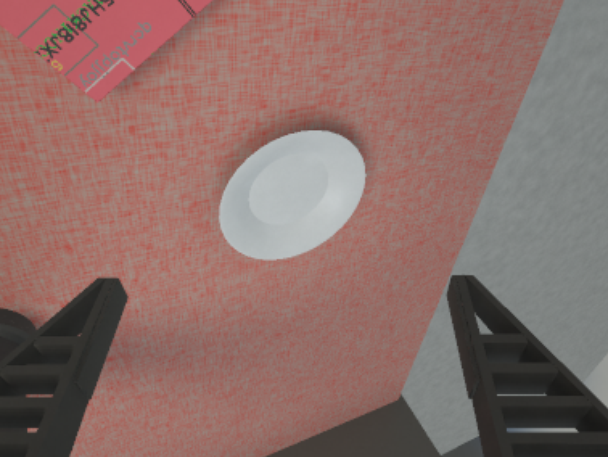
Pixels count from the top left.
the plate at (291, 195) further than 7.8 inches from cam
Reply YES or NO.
YES.
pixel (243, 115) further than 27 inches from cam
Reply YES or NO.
NO.
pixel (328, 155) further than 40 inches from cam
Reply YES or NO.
NO.
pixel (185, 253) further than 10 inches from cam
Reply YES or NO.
YES.
